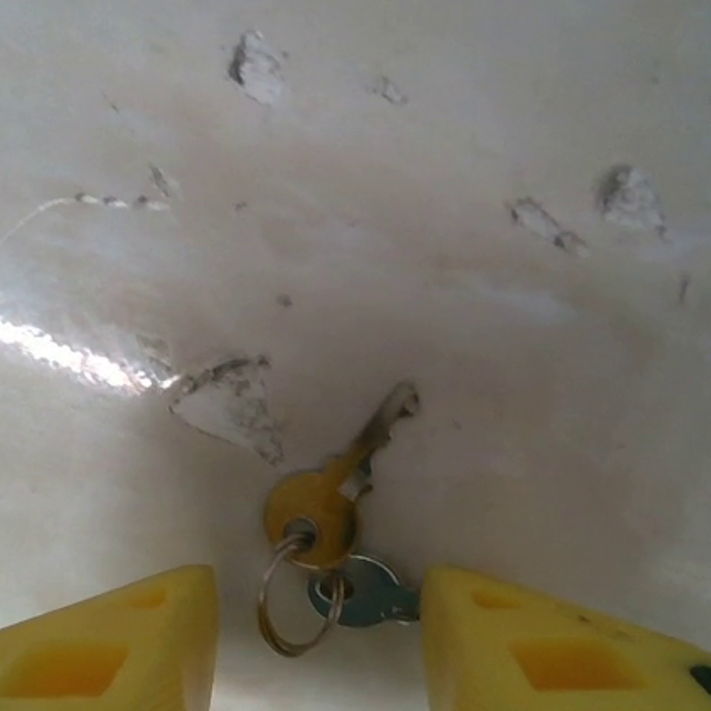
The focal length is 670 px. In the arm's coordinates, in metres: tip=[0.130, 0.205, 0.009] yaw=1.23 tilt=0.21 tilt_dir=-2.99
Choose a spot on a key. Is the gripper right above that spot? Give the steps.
Key: at (376, 597)
Where the gripper would land: (321, 584)
Error right in the picture ~ 0.008 m
Error up in the picture ~ -0.002 m
Picture right, in the arm's axes = (cos(yaw), sin(yaw)) = (cos(1.23), sin(1.23)) = (0.334, 0.942)
Picture up, in the arm's axes = (-sin(yaw), cos(yaw)) = (-0.942, 0.334)
Move = error right * picture right + error up * picture up = 0.008 * (0.334, 0.942) + (-0.002) * (-0.942, 0.334) = (0.005, 0.007) m
Target = tip + move = (0.130, 0.205) + (0.005, 0.007) = (0.135, 0.212) m
Length of the move = sqrt(0.005**2 + 0.007**2) = 0.009 m
Lined up (within 0.02 m)? 0.009 < 0.02, so yes
